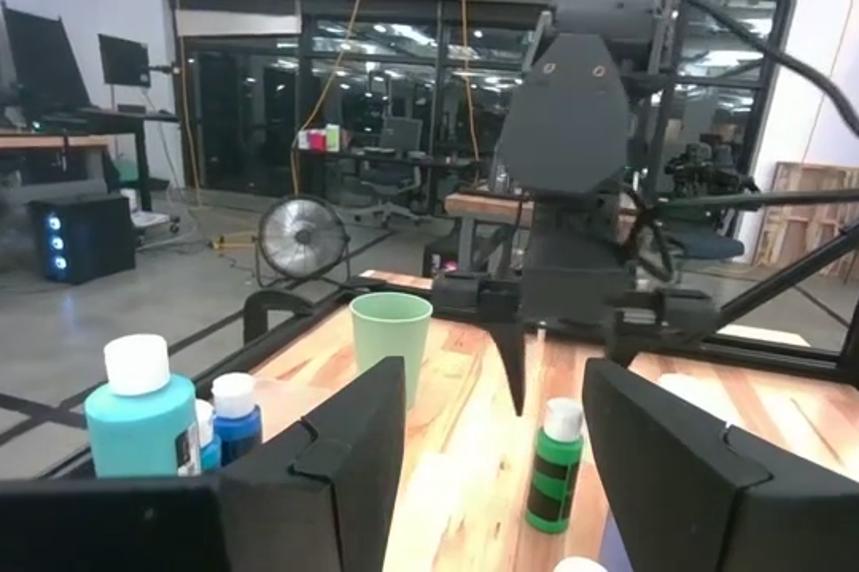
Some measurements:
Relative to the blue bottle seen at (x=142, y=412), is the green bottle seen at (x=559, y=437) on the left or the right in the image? Right.
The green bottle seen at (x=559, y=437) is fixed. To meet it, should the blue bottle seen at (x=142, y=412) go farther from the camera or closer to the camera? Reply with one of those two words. Farther.
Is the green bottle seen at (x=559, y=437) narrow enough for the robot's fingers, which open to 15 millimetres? No.
